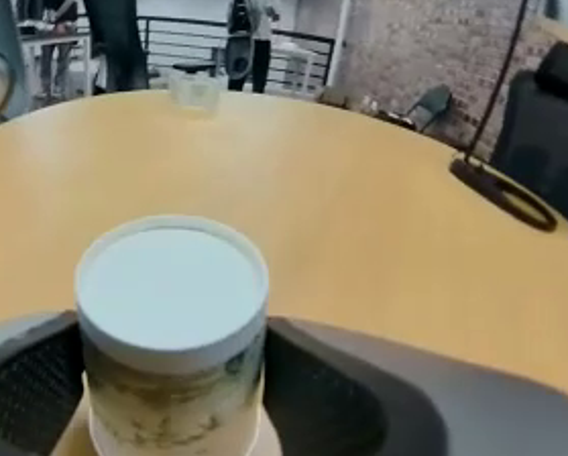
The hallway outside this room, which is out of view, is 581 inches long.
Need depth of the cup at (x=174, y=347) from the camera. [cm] 6.8
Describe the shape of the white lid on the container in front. Round, like a disc.
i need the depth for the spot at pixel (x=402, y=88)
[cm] 277.3
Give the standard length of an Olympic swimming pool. 50 metres.
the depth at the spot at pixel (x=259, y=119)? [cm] 59.0
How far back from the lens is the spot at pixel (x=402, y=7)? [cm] 264.5
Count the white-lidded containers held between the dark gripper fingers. Just one.
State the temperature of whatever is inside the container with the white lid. The photo can't show the temperature of the contents, so I can't tell.
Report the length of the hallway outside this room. The hallway is 581 inches long.
